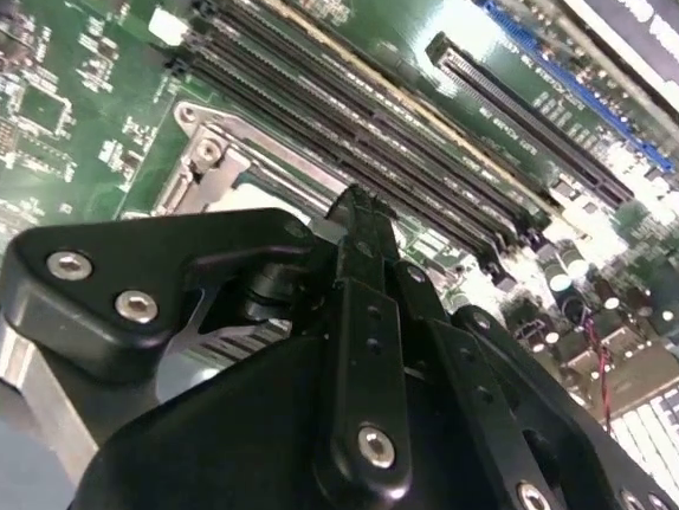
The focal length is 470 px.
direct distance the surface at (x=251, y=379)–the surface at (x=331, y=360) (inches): 0.6
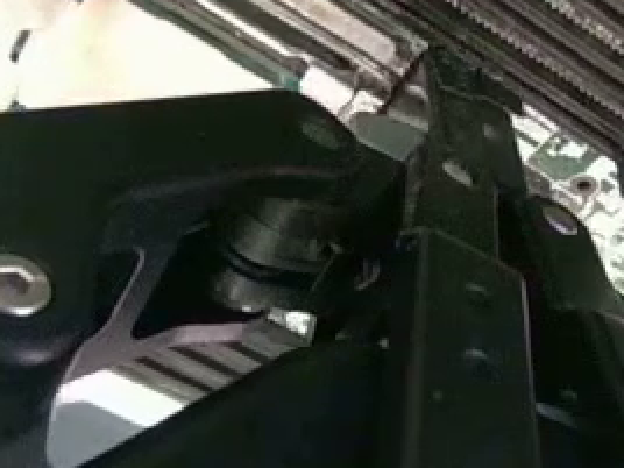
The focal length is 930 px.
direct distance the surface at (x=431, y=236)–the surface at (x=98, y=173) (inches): 1.3
